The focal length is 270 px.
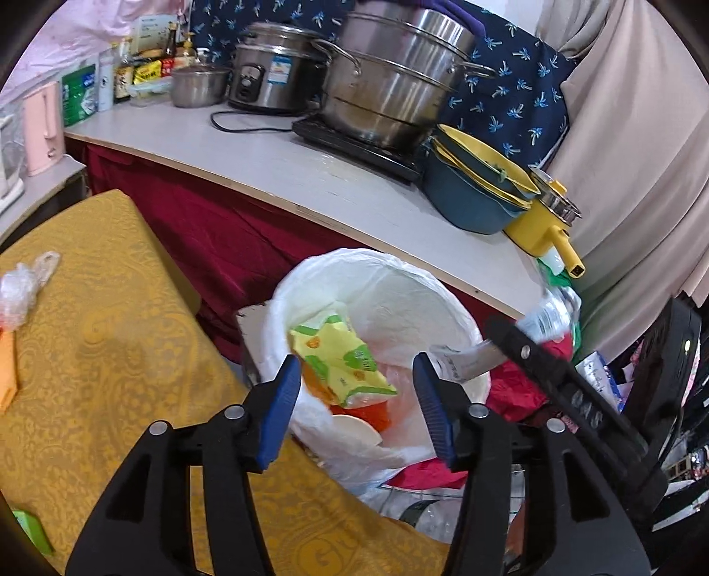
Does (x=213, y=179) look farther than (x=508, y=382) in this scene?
No

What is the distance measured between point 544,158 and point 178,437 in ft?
2.864

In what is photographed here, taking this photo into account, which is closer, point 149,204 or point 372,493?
point 149,204

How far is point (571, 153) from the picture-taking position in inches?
19.27

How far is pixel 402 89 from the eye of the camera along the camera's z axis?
387 millimetres

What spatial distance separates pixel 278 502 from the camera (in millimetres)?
155

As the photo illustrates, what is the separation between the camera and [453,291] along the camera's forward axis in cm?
38.6

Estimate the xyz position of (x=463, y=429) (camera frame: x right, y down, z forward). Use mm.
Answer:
(33, 43, 70)

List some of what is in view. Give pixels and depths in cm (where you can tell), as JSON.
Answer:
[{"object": "trash bin", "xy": [448, 310], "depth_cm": 34.8}, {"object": "yellow brocade tablecloth", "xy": [115, 354]}, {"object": "crinkled yellow-and-green snack wrapper", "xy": [341, 363], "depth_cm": 30.9}]

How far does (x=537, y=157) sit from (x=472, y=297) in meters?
0.535

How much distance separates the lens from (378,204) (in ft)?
1.383

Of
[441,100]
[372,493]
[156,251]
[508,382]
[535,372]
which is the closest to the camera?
[535,372]

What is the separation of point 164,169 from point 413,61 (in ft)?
1.767

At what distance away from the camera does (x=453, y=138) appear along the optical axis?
1.266 feet

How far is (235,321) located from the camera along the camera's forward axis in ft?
1.688

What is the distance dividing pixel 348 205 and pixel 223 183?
0.194m

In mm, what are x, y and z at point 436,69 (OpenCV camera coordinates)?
(144, -389, 356)

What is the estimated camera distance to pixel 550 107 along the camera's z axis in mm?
477
